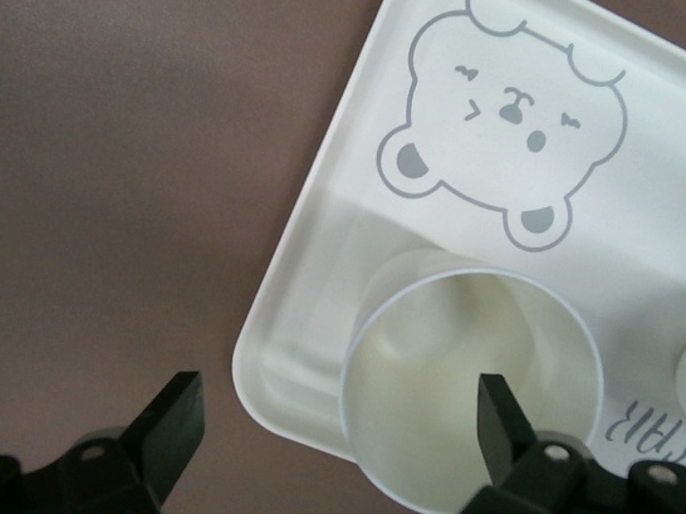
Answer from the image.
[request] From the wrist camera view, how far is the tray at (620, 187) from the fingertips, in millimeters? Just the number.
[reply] 154
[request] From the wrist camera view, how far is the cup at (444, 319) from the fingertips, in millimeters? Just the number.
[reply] 72
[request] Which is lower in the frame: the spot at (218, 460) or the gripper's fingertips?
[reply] the spot at (218, 460)
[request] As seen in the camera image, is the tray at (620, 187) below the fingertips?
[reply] no
